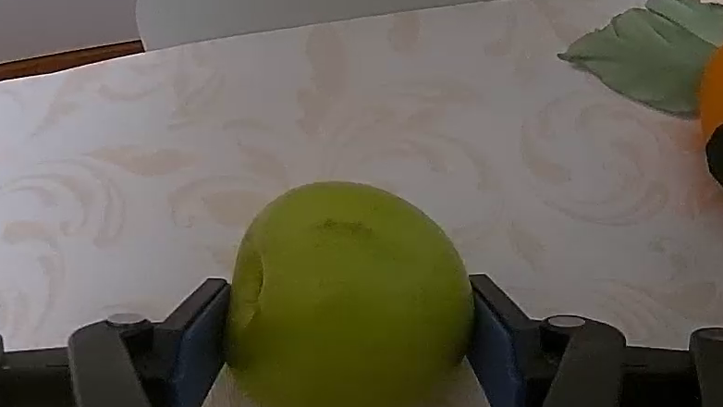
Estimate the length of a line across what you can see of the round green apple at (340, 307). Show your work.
Actual span ≈ 4.7 cm
Endpoints: (231, 294), (473, 324)
Span in the image = √((473 - 231)² + (324 - 294)²) = 244 px
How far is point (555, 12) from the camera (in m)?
0.229
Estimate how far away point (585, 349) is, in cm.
9.6
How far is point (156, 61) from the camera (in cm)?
22.1
